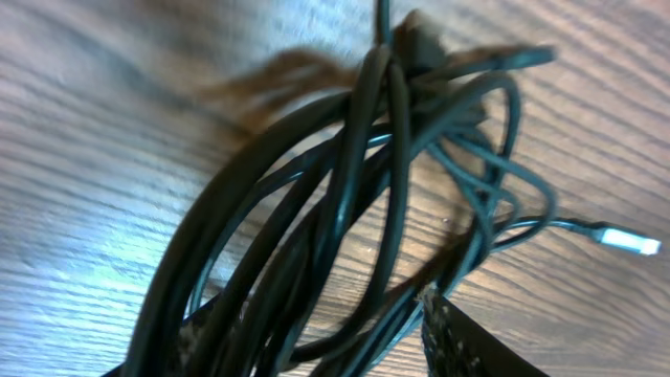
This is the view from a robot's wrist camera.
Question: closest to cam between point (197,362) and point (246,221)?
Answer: Point (197,362)

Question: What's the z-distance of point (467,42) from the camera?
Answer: 12.7 cm

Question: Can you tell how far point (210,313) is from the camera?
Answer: 7.6 cm

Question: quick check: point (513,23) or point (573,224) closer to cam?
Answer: Point (513,23)

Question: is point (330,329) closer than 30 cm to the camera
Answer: Yep

